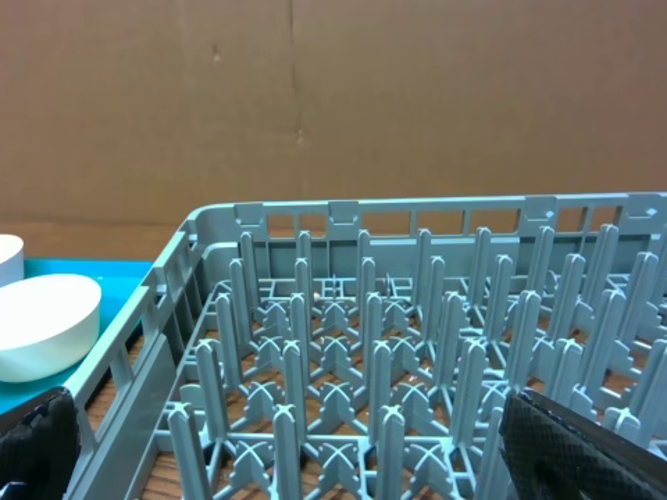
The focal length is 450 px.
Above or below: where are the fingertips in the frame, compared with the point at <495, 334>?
below

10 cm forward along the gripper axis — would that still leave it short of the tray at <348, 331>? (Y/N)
Y

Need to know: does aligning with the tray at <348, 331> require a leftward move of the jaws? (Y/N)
N

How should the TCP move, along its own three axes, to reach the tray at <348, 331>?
right: 5.0 cm, down: 16.5 cm and forward: 26.7 cm

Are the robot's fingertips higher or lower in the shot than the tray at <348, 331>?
lower

